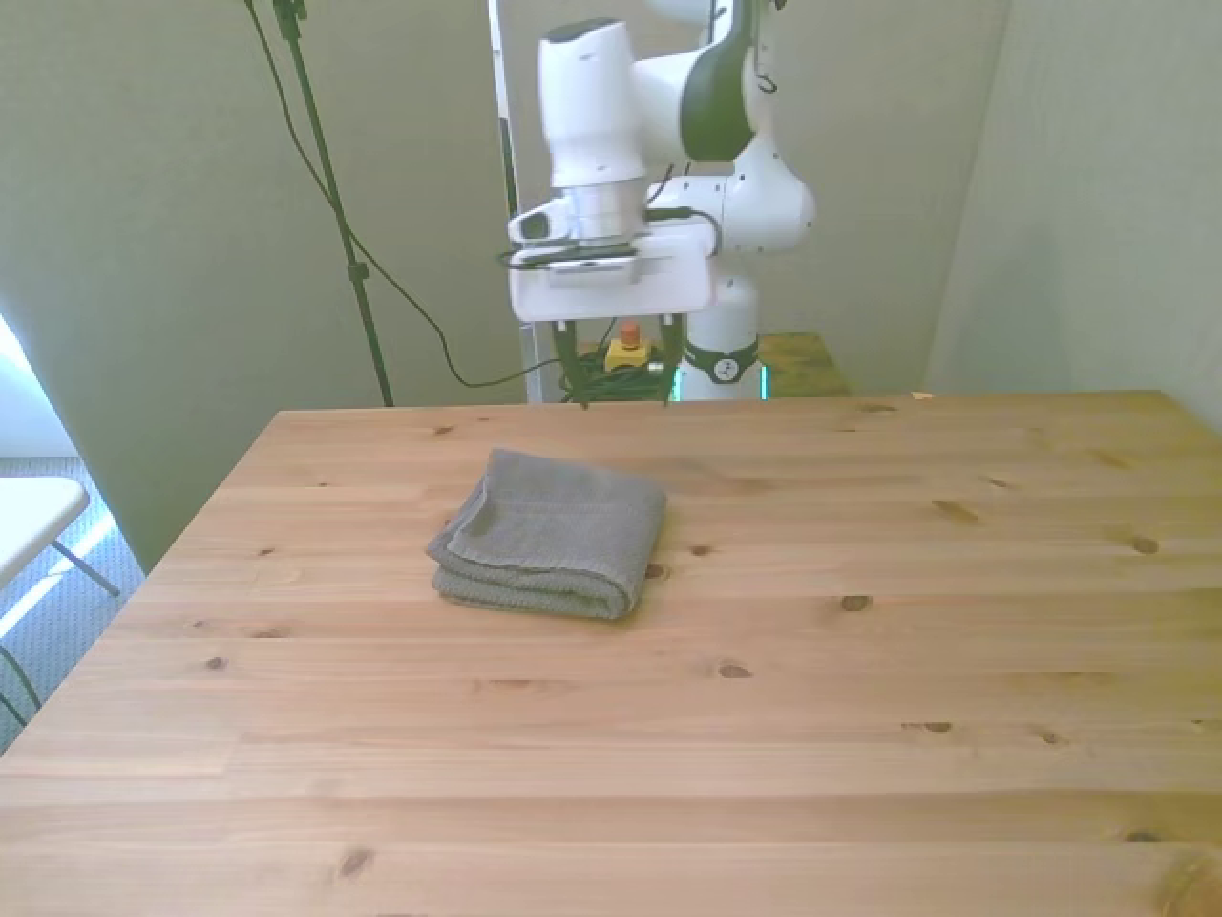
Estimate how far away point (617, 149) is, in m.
0.651
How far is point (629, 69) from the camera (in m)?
0.640
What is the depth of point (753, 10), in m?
0.712
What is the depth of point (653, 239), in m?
0.684
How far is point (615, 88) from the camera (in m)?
0.629
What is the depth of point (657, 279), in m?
0.699
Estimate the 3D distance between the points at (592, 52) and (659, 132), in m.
0.101
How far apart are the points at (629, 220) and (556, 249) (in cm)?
7.4
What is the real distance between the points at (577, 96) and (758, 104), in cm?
17.4
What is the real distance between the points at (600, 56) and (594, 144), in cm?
6.7
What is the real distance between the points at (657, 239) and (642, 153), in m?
0.098
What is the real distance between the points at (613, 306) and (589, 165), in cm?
13.1
